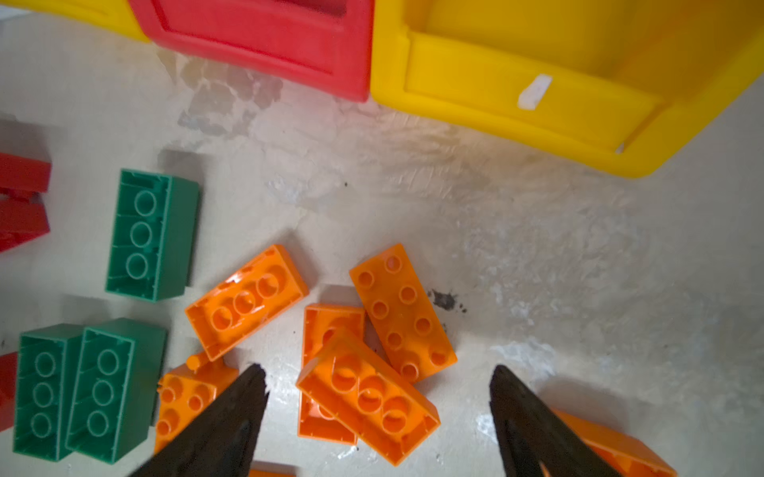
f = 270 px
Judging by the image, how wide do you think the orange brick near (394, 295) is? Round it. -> Maybe 3 cm.
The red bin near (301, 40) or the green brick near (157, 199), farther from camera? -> Looks like the green brick.
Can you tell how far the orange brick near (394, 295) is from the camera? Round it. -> 14 cm or so.
